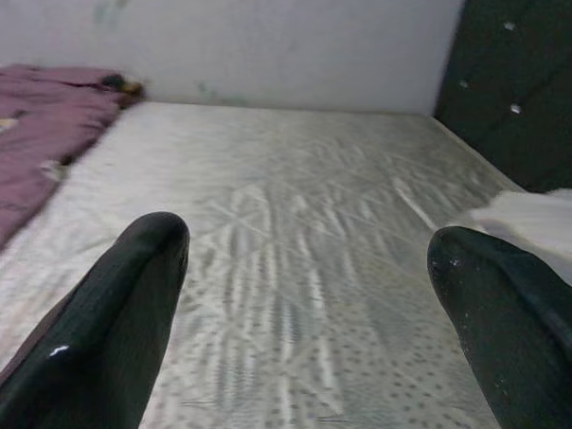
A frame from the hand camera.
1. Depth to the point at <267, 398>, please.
~443 mm.
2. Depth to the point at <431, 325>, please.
~559 mm.
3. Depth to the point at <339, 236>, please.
~728 mm.
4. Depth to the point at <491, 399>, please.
~78 mm.
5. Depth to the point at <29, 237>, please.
~653 mm.
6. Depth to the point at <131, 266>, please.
~73 mm.
